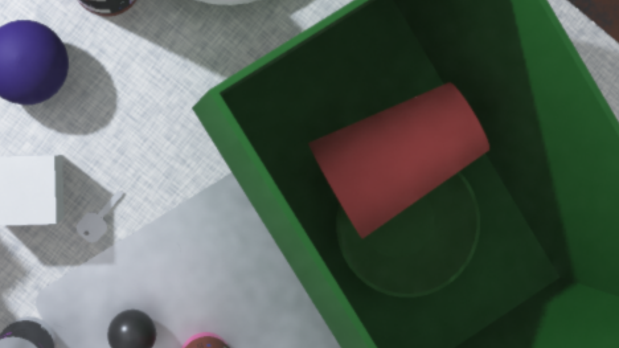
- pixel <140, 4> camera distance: 66.4 centimeters
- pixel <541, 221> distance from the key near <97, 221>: 37.0 centimeters
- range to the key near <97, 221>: 66.1 centimeters
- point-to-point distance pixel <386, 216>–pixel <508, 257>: 17.6 centimeters
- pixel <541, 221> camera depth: 69.8 centimeters
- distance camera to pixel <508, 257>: 72.8 centimeters
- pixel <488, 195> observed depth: 72.3 centimeters
